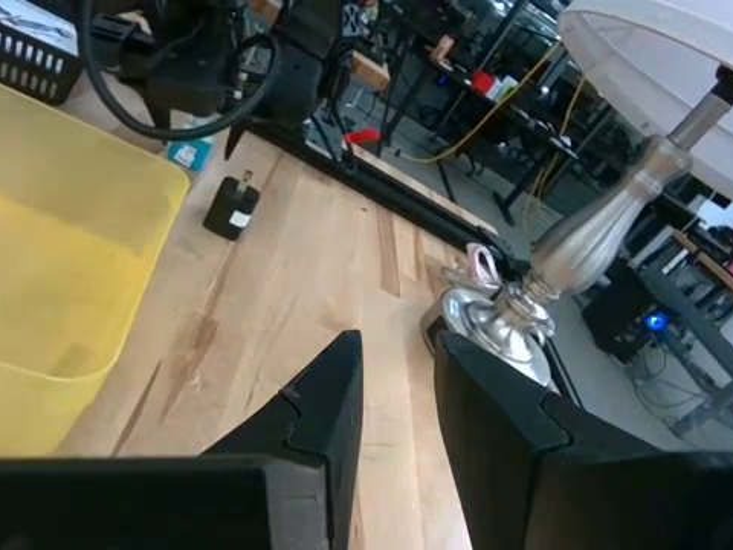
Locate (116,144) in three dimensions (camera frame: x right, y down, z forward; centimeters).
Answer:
(-15.1, -7.9, 29.7)

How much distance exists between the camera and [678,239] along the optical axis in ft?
11.055

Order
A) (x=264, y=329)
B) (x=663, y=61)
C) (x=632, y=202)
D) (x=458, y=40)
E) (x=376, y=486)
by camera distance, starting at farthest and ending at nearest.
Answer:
(x=458, y=40)
(x=663, y=61)
(x=632, y=202)
(x=264, y=329)
(x=376, y=486)

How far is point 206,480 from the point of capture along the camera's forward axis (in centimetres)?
3.5

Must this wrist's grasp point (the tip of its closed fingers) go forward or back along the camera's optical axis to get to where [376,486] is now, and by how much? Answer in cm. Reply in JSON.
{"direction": "forward", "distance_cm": 18.8}

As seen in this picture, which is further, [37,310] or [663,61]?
[663,61]

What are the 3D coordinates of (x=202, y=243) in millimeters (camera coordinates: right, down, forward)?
(-127, -24, 384)

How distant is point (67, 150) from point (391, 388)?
26.8cm

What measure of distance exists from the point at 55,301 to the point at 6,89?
0.123 meters

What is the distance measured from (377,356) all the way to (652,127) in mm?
333

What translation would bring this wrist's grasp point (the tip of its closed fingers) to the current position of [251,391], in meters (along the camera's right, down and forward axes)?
(-0.079, 0.052, 0.191)

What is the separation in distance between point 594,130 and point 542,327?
4044 millimetres

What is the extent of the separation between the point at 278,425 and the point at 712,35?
1.017 ft

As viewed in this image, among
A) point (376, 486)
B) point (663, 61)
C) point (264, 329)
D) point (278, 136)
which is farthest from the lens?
point (278, 136)

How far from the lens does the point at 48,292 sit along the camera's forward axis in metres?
0.273

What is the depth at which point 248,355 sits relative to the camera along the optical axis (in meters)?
0.321

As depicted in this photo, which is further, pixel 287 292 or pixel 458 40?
pixel 458 40

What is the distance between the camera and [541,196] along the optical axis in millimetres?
4380

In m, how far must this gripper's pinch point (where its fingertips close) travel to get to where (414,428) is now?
0.265

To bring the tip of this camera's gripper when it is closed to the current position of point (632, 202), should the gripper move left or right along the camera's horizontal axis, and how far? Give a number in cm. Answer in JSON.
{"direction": "right", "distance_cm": 20.0}

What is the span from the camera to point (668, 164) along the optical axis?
375mm

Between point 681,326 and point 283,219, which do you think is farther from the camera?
point 681,326

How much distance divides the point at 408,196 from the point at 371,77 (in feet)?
3.253

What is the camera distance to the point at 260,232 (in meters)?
0.443

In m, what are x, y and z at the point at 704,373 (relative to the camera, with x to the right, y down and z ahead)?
(2.115, 0.616, 3.122)

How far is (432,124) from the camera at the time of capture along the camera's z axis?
4047 mm

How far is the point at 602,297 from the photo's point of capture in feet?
11.537
